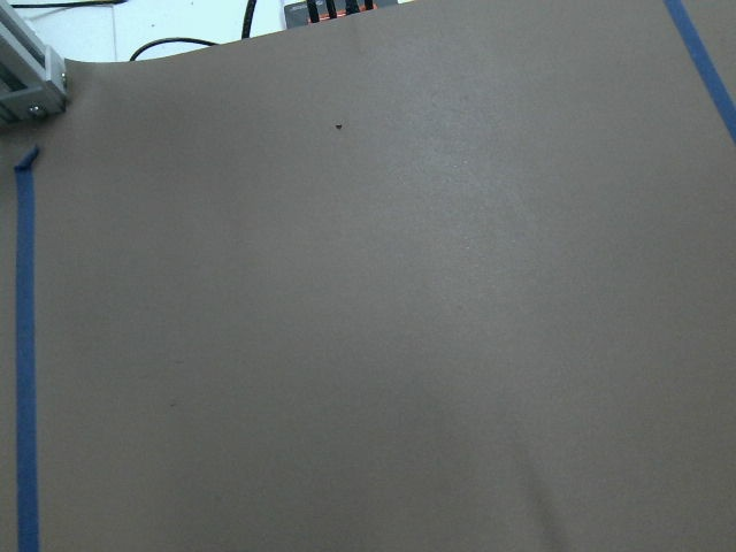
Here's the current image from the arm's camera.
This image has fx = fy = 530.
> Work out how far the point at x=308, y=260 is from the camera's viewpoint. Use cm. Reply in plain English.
The point at x=308, y=260 appears at a camera distance of 28.5 centimeters.
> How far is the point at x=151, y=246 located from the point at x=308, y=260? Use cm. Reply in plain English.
The estimated distance from the point at x=308, y=260 to the point at x=151, y=246 is 8.8 centimeters.
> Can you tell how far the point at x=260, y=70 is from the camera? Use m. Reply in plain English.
Looking through the camera, the point at x=260, y=70 is about 0.328 meters away.
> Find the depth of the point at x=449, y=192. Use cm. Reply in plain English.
From the viewpoint of this photo, the point at x=449, y=192 is 29.3 centimeters away.
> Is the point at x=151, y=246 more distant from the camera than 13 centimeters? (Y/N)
Y
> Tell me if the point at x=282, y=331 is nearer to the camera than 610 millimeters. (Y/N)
Y
